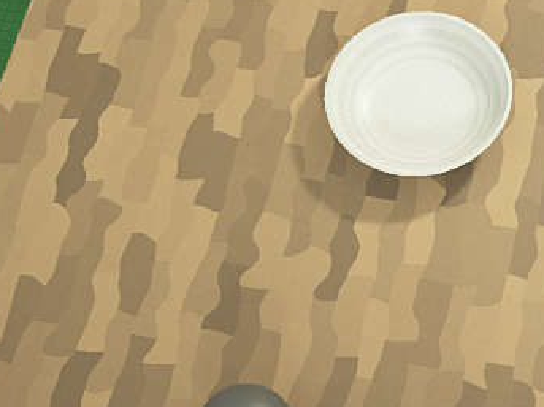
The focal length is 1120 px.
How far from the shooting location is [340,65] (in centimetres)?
84.8

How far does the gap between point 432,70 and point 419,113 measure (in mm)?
38

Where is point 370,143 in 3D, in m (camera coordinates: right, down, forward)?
(0.073, -0.045, 0.835)

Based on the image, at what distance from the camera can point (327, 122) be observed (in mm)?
861

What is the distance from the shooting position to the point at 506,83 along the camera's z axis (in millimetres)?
814

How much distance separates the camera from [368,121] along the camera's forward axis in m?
0.849

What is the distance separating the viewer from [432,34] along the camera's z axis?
85.6cm

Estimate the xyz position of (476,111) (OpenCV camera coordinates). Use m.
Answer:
(0.153, -0.069, 0.834)

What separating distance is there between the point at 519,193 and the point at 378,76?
0.144m

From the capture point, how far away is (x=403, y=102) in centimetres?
85.1

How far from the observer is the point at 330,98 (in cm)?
83.7

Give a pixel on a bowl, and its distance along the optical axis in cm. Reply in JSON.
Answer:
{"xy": [417, 94], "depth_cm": 85.2}

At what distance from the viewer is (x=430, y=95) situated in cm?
84.9
